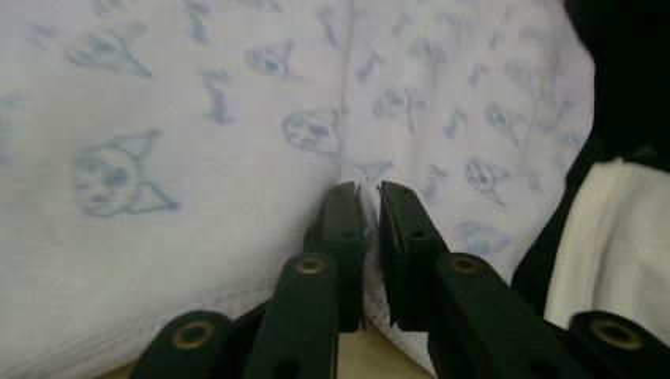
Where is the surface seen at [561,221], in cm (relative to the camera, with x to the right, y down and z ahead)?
(17.5, 2.5, 26.3)

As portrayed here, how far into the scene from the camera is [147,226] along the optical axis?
0.10m

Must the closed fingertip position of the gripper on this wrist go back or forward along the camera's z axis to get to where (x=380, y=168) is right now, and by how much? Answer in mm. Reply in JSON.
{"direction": "forward", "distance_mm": 41}

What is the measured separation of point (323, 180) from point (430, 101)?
97mm

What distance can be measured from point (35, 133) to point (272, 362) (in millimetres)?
94

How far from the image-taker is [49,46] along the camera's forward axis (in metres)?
0.10

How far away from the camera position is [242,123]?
5.02 inches

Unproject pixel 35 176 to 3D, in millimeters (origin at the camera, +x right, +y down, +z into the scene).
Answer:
(-81, -4, 91)

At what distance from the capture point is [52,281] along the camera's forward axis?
8.7cm

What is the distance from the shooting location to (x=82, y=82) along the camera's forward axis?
0.10m

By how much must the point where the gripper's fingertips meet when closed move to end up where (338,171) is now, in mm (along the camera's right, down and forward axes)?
(-8, -15, 29)

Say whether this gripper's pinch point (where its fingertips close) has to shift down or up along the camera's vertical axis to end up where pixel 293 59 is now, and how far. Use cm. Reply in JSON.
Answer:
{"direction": "up", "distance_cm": 6.6}

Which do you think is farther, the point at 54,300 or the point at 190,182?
the point at 190,182

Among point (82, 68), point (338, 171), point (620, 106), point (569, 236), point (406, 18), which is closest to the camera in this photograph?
point (82, 68)

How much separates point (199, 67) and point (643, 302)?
281mm

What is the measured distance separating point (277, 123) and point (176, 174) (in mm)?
42

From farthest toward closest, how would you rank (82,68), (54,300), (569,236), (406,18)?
(569,236)
(406,18)
(82,68)
(54,300)

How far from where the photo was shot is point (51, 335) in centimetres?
8.2

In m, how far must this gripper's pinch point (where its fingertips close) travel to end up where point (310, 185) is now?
0.02

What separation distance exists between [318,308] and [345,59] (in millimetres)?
141

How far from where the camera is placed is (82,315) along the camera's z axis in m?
0.09

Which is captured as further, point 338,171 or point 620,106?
point 620,106

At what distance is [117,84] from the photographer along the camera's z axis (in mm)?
111

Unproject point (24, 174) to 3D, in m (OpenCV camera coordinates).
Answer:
(-0.083, -0.004, 0.090)

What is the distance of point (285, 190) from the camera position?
0.400ft

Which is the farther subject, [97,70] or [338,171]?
[338,171]

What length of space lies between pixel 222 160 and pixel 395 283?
2.85 inches
